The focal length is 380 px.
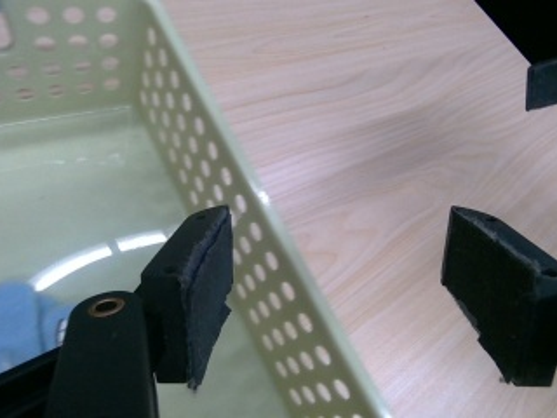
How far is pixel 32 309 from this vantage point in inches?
7.05

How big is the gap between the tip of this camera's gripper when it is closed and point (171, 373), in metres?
0.060

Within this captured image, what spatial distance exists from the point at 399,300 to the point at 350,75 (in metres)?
0.213

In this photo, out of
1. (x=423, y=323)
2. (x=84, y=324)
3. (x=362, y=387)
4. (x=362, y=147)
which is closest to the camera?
(x=84, y=324)

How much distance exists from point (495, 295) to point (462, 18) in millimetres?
535

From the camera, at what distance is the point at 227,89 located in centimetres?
29.7

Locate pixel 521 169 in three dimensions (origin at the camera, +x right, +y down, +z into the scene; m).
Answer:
(0.258, -0.042, 0.381)

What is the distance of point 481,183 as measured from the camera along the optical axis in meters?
0.349

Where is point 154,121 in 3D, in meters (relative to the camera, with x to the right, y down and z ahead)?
(-0.076, -0.054, 0.238)

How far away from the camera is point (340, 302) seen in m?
0.247

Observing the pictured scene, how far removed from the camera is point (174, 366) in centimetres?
7.2

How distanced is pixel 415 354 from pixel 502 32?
19.39 inches

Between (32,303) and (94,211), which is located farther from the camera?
(94,211)

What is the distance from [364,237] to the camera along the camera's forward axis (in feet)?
0.907

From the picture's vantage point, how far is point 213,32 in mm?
321

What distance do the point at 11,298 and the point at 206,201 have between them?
9.8 centimetres

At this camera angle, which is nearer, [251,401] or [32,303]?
[32,303]

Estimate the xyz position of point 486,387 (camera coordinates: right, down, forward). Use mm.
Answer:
(145, 125, 252)

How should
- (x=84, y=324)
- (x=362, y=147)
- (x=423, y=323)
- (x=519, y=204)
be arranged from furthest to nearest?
(x=519, y=204) > (x=362, y=147) > (x=423, y=323) > (x=84, y=324)

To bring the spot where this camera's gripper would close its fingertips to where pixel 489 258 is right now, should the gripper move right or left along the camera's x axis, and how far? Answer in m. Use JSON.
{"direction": "right", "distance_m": 0.026}

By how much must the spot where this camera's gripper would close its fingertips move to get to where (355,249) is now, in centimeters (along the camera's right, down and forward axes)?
(3.8, 2.2, 15.7)

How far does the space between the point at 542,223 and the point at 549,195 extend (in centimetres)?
4.5

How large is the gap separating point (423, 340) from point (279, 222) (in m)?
0.160

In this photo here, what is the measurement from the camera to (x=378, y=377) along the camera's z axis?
232 millimetres

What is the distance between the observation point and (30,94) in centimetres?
21.9

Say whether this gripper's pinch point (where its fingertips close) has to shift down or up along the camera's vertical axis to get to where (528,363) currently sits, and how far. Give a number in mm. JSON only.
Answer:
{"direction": "down", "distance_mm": 21}
